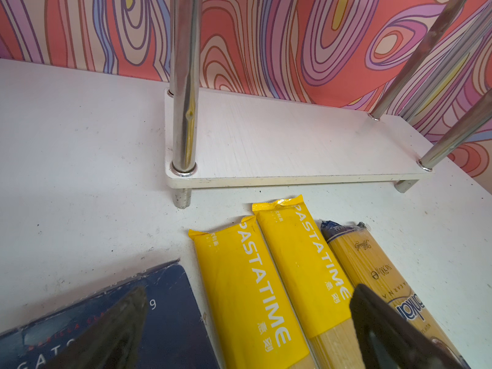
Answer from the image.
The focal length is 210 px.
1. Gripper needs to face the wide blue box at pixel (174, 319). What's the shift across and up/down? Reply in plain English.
Slide 0.052 metres left and 0.065 metres down.
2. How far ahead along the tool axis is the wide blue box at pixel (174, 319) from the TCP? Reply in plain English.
Still 0.033 metres.
